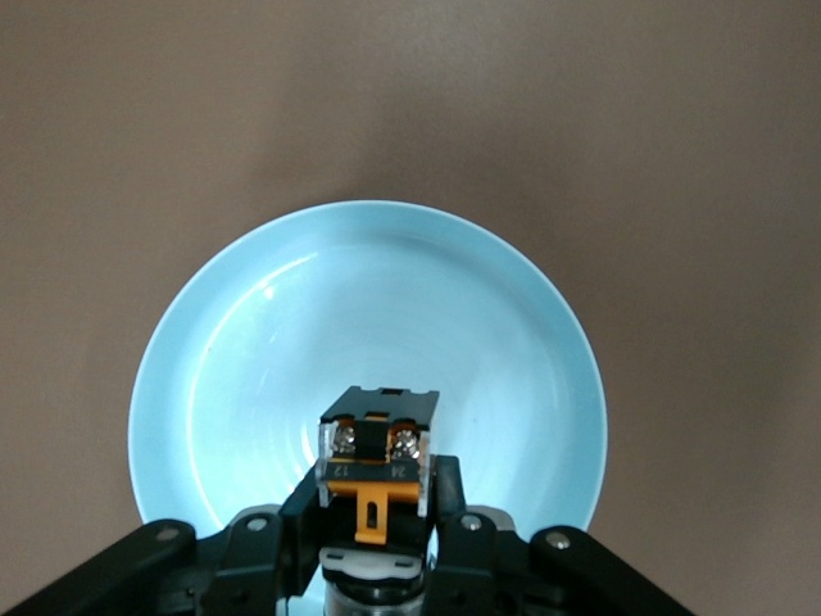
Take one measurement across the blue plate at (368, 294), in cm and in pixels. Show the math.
True size ≈ 17.7 cm
Opposite edges: (140, 367), (597, 371)
Apparent size = √((597 − 140)² + (371 − 367)²) = 457 px
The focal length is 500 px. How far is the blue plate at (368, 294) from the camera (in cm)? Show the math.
Depth = focal length × true size ÷ apparent size = 500 × 17.7 ÷ 457 = 19.4 cm
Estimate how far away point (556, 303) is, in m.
0.196
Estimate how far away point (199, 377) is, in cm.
20.1
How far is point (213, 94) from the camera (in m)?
0.205
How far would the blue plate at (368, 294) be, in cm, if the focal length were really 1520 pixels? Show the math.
Depth = focal length × true size ÷ apparent size = 1520 × 17.7 ÷ 457 = 58.9 cm
